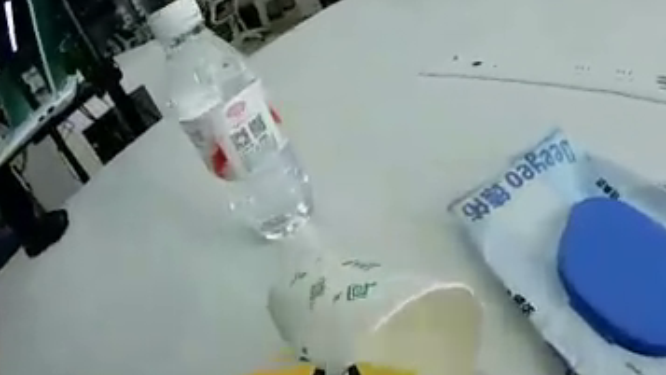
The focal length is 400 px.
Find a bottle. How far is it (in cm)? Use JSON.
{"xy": [230, 122], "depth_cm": 24.1}
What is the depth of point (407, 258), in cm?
24.7
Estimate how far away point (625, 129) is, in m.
0.248
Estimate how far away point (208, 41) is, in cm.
23.2
